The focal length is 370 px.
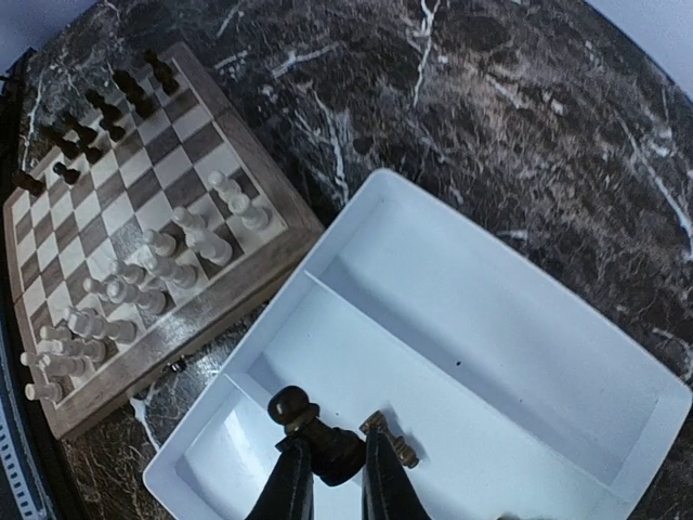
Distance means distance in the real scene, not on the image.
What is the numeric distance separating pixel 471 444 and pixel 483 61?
30.7cm

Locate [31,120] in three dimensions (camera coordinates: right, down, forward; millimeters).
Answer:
(-444, -204, 387)

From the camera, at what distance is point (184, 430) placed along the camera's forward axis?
209 millimetres

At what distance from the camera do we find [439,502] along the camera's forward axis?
0.641 feet

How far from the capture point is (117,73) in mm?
272

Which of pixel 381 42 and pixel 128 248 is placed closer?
pixel 128 248

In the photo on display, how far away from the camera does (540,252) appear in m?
0.230

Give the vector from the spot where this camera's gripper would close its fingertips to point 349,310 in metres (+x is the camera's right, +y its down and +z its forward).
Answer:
(0.008, -0.020, 0.147)

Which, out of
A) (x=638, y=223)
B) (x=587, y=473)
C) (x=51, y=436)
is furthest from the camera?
(x=51, y=436)

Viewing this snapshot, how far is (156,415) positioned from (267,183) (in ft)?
0.633

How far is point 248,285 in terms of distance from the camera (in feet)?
0.762

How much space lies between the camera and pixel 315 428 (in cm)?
8.6

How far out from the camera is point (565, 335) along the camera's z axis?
0.690 ft

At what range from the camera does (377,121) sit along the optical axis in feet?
0.914

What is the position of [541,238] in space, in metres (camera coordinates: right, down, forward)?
(0.144, -0.015, 0.233)

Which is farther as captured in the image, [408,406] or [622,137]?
[622,137]

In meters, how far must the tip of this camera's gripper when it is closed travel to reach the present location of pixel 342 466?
0.013

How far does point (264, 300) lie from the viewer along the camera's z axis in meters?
0.246

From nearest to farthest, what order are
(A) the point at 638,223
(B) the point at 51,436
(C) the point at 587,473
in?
(C) the point at 587,473
(A) the point at 638,223
(B) the point at 51,436

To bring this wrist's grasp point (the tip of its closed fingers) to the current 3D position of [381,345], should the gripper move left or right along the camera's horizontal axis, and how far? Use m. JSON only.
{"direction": "right", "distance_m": 0.028}

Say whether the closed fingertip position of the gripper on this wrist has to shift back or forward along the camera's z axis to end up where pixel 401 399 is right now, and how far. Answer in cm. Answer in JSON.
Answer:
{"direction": "forward", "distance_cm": 12.6}

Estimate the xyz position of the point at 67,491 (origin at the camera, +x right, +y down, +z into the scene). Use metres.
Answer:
(-0.250, 0.214, 0.234)

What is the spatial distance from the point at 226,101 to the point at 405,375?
0.250 meters

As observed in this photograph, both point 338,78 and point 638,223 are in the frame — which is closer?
point 638,223

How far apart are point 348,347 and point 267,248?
8.2cm

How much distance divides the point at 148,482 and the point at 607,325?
30.7cm

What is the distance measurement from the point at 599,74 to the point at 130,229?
439mm
